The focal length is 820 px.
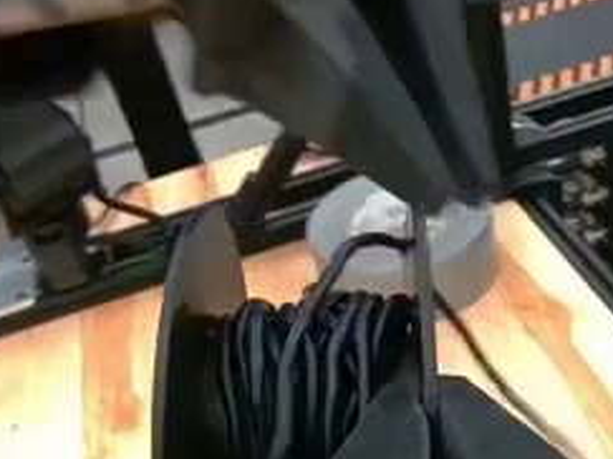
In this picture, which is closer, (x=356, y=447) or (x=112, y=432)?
(x=356, y=447)

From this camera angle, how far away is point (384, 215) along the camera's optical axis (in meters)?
0.613

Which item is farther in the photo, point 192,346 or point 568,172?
point 568,172

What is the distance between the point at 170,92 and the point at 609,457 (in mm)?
764

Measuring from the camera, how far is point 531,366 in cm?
51.3

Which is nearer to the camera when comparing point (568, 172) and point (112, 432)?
point (112, 432)

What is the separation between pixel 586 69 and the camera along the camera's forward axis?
229.3cm

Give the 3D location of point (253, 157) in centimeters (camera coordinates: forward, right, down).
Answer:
(82.4, -5.1, -7.0)

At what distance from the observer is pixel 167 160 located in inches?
42.92

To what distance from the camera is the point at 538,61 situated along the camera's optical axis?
7.897 feet

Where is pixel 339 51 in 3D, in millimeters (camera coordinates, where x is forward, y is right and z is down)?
(189, 8, -40)

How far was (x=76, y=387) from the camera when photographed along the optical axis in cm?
60.1

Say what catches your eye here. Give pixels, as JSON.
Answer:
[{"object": "coiled cord", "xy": [309, 379]}]

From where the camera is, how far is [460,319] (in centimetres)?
56.3

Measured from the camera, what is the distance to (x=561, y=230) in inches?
24.36

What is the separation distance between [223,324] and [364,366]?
0.028 m

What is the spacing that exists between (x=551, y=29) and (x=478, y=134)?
101.00 inches

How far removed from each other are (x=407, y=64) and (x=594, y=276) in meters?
0.420
